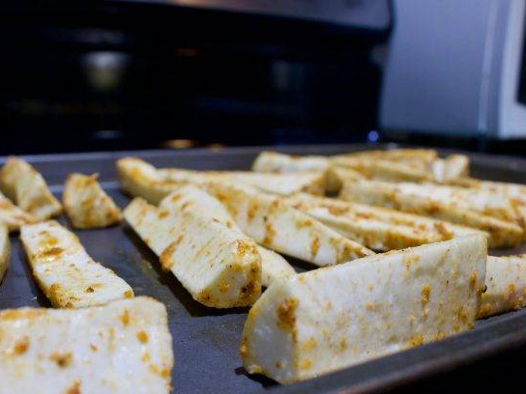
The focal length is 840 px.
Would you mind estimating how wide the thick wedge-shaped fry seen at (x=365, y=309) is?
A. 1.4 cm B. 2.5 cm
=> B.
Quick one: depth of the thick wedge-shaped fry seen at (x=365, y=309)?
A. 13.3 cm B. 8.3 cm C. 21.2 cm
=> C.
